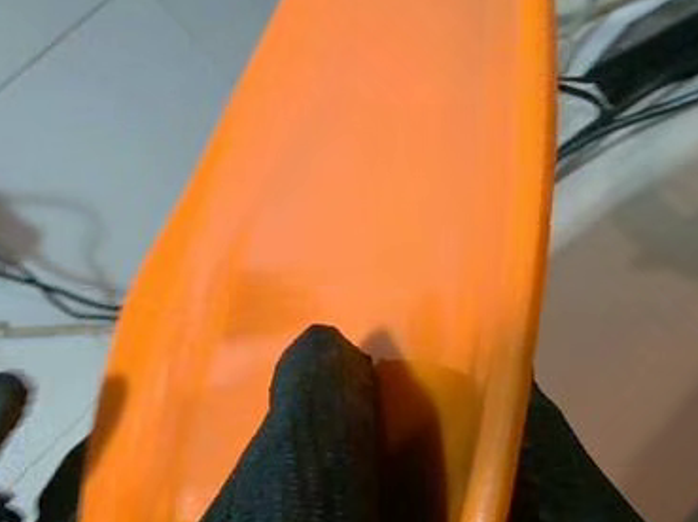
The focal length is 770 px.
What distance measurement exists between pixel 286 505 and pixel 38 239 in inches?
30.49

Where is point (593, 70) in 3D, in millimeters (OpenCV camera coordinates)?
(161, -125, 501)

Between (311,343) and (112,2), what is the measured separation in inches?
31.88

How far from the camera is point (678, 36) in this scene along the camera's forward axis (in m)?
0.433

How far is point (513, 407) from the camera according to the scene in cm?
6.2

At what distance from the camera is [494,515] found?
59mm

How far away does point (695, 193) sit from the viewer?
1.091 feet

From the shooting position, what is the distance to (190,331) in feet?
0.755

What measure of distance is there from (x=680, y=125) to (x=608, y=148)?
0.056 metres

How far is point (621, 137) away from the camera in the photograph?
45.1cm

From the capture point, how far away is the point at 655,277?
30.3cm

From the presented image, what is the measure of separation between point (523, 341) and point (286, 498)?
2.4cm

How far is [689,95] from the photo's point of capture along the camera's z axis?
41.0 centimetres

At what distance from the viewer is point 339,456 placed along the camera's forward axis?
0.066 m

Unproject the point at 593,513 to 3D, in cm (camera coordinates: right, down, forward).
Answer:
(2.0, 2.1, 6.1)

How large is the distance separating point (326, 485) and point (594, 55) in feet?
1.801

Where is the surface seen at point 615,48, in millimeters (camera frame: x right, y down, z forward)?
(171, -136, 487)

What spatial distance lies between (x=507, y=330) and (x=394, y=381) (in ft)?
0.116
